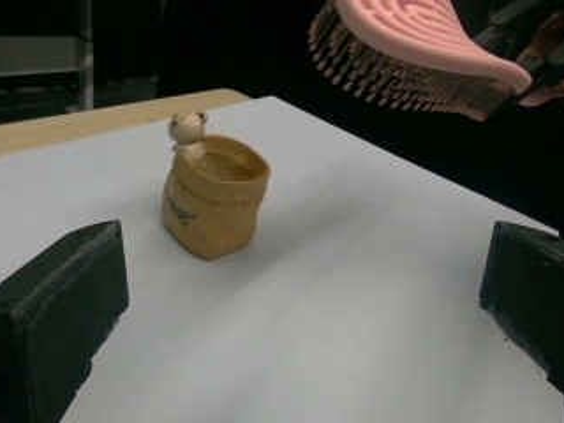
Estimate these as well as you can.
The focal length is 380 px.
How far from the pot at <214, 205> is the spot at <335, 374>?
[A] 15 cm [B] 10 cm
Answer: A
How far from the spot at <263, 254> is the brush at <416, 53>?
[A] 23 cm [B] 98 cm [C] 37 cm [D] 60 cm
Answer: A
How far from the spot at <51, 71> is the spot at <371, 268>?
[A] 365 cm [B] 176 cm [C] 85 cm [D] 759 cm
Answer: B
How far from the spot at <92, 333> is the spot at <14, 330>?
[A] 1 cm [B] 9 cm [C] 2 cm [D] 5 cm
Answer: C
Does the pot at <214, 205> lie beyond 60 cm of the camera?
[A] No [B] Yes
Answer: A
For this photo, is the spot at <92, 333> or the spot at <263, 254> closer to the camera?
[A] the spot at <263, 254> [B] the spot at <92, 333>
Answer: B
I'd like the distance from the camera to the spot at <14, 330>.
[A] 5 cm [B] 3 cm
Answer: A
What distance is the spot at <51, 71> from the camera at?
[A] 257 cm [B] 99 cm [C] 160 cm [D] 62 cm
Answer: C
